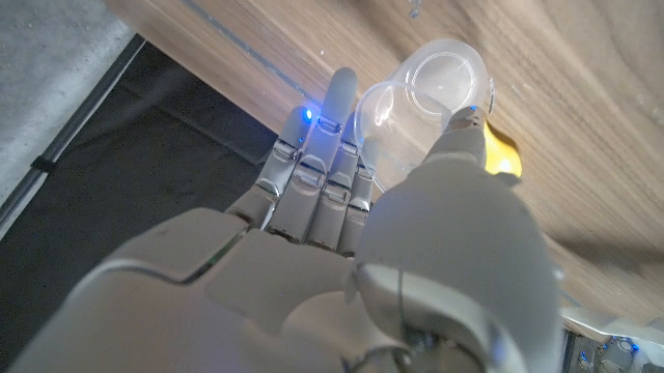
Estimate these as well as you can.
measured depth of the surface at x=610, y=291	15.6 in
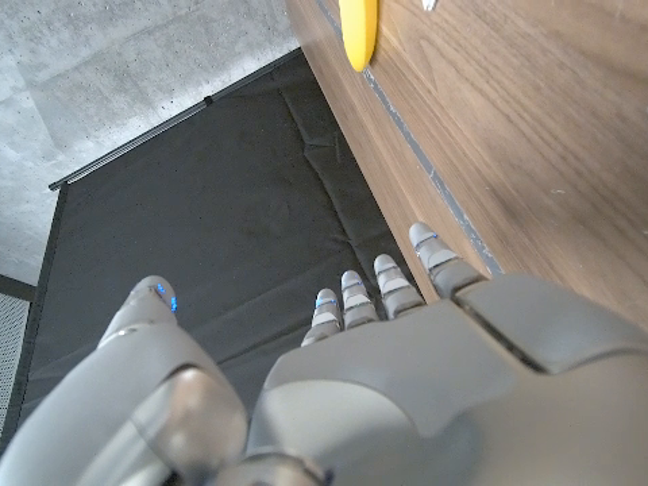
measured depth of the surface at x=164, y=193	31.2 in
